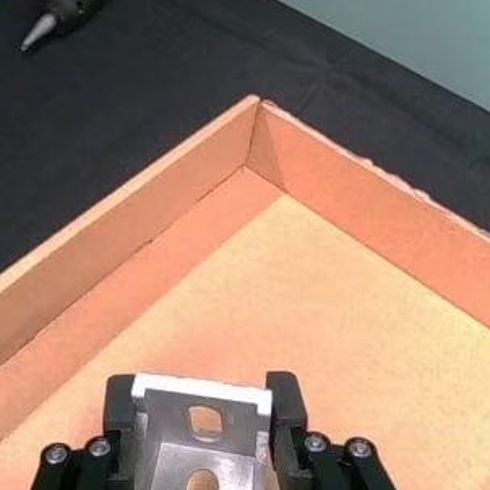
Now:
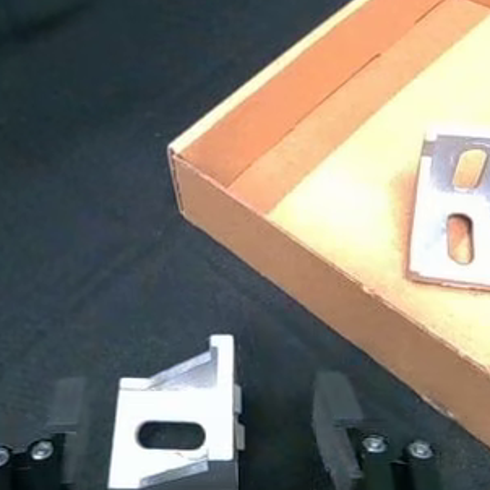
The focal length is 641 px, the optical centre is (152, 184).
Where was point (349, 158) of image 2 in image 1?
[90, 388]
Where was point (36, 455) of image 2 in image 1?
on the gripper
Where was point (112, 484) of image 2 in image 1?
out of view
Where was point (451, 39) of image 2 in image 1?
[233, 227]
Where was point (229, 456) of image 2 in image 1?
out of view
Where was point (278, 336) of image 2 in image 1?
out of view
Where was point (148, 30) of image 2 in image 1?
out of view
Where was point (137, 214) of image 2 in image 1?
out of view
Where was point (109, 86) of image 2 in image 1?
out of view
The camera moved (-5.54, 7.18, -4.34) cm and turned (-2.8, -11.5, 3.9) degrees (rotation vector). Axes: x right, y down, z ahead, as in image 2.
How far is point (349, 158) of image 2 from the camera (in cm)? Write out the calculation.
Match in image 1: (90, 388)
Lens distortion: small
Corrected for the turn = (90, 388) rotated by (2.8, 11.5, -3.9) degrees = (232, 354)
Parallax in y = 354 - 158 = 196 px
Pixels from centre = 354 - 184 = 170 px
Depth = (focal length * move down - pixels from centre * move ahead) / parallax = (641 * 7.18 - 170 * (-4.34)) / 196 = (4602.38 - (-737.8)) / 196 = 5340.18 / 196 = 27.2 cm
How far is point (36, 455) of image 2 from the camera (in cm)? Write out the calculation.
Match in image 1: it moves with the camera, so can't triangulate
Depth ≈ 13.5 cm
